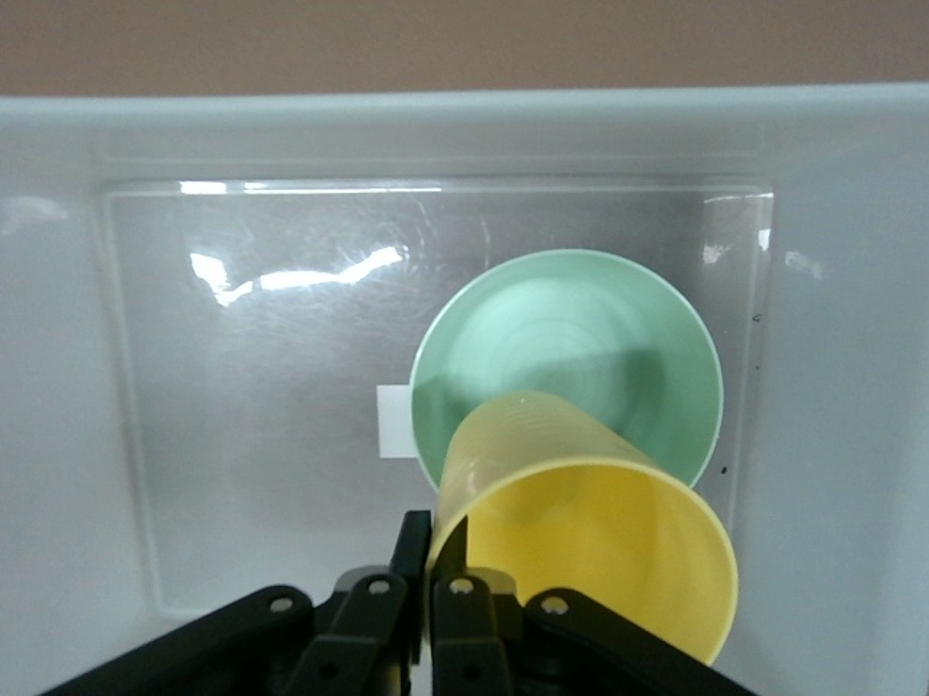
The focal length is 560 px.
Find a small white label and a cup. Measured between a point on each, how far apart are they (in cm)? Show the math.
Small white label: pixel (395, 413), depth ≈ 26.0 cm
Cup: pixel (566, 506), depth ≈ 23.3 cm
Difference across the image ≈ 8.3 cm
Depth difference = 26.0 - 23.3 = 2.7 cm
Total distance = √(difference across the image² + depth difference²) = √(8.3² + 2.7²) = 8.7 cm
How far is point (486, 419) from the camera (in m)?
0.207
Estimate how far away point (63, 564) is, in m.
0.230
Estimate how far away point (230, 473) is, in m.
0.267
